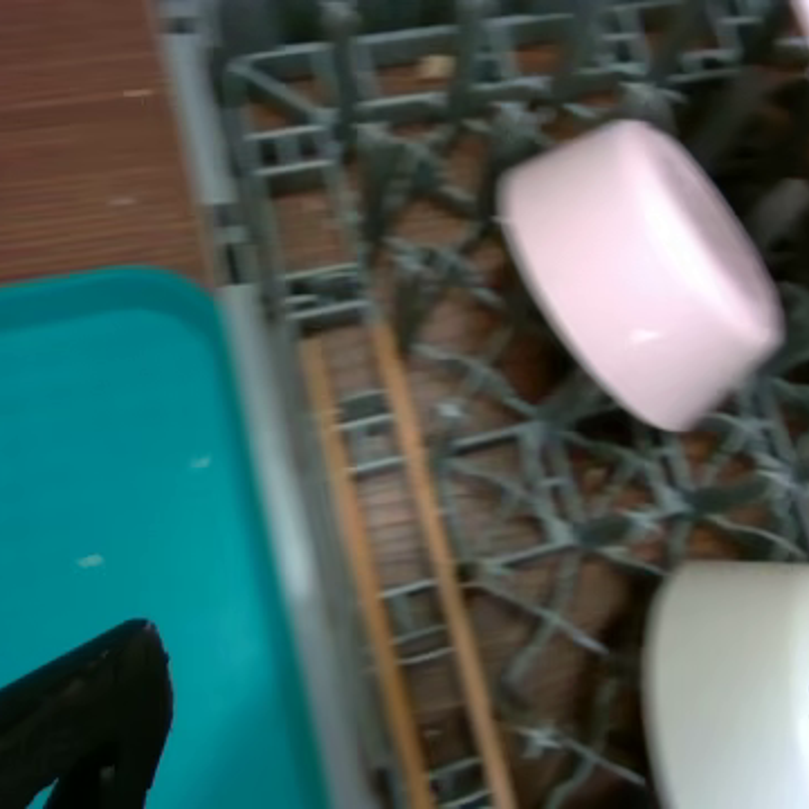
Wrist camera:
Query: how far away is the teal tray seen at (23, 508) from the camera in this shot
Give it in mm.
Result: 294 mm.
Query: Relative to the hand, does the teal tray seen at (23, 508) fall on the left or right?
Result: Left.
